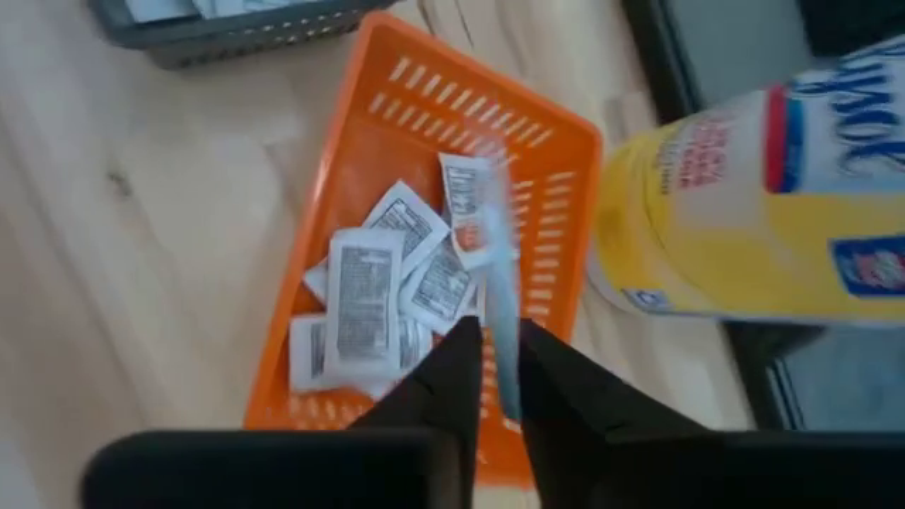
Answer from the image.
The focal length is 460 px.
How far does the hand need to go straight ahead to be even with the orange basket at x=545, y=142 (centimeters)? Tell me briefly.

That'd be 10 cm.

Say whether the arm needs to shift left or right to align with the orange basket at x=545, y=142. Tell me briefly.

Hmm, right.

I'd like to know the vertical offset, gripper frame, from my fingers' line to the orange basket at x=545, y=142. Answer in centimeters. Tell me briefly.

3 cm up relative to the gripper axis.

